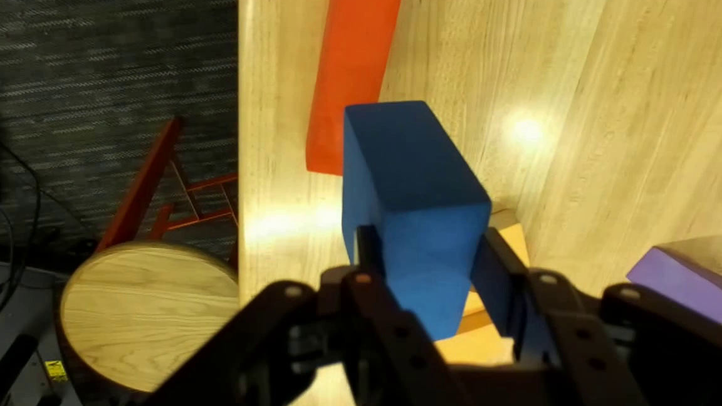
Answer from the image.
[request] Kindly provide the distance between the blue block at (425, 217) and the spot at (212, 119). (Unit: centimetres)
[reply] 126.7 centimetres
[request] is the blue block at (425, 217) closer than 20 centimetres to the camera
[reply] Yep
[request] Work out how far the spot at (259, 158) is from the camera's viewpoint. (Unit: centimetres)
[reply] 33.6 centimetres
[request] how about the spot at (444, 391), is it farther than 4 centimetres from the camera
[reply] Yep
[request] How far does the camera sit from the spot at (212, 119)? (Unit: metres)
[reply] 1.308 metres
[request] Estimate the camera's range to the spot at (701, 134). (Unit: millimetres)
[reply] 363 millimetres
